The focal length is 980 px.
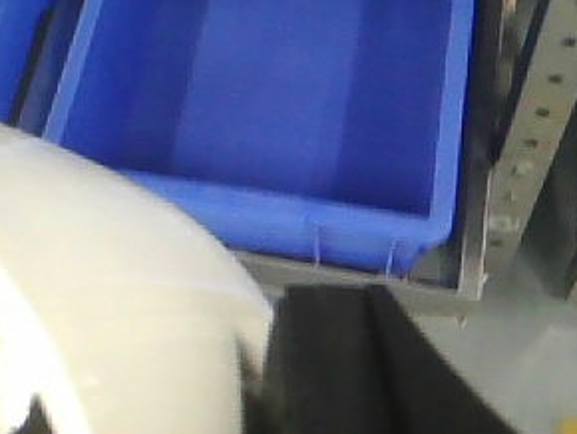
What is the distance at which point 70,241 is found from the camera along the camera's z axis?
0.339ft

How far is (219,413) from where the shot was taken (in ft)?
0.328

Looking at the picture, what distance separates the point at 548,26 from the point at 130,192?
2.176 feet

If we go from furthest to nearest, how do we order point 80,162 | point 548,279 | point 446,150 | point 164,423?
1. point 548,279
2. point 446,150
3. point 80,162
4. point 164,423

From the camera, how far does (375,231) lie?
2.782ft

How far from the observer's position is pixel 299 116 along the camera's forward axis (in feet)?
3.213

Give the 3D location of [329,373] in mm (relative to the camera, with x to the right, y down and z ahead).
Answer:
(4, 15, 97)

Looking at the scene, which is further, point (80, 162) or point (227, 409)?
point (80, 162)

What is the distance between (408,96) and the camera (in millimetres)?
980

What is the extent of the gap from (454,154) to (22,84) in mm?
437

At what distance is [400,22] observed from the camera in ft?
3.314

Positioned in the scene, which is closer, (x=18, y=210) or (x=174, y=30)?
(x=18, y=210)

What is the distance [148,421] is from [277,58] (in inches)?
36.77

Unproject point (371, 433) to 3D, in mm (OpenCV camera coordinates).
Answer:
(7, 19, 90)

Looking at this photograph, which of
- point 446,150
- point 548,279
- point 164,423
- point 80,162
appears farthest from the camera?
point 548,279

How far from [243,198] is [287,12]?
0.259 metres

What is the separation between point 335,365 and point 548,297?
1089mm

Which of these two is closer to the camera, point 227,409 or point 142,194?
point 227,409

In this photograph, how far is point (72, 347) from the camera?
8.7cm

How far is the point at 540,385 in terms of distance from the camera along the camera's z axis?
1105 mm

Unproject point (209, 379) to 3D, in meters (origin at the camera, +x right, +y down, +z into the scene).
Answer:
(-0.008, 0.016, 0.102)

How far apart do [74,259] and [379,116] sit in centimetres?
88.7

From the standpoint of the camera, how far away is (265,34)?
1.014 meters
